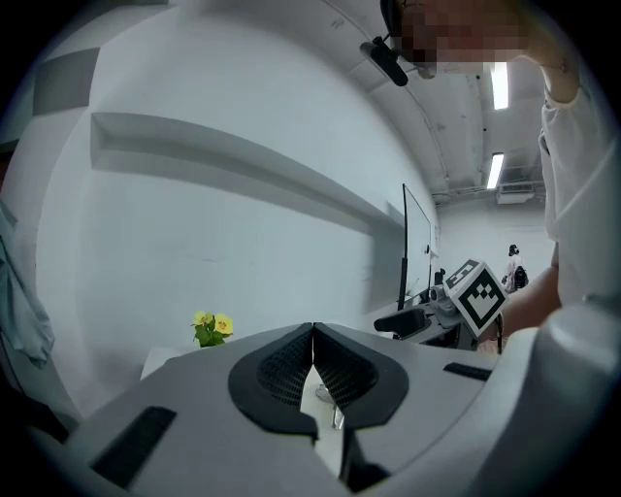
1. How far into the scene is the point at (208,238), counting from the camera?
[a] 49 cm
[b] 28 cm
a
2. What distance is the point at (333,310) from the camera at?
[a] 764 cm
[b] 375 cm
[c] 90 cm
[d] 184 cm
c
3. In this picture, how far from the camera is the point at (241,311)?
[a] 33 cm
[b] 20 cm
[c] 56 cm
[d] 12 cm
c
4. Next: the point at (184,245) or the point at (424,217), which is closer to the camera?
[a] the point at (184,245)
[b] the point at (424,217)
a
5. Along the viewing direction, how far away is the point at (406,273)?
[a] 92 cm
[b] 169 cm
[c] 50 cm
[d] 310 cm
a
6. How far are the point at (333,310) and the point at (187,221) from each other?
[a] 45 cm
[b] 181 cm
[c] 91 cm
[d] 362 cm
c
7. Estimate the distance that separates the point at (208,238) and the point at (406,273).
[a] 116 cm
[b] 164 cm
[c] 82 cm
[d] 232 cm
a
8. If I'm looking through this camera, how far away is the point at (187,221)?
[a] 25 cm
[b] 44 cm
b
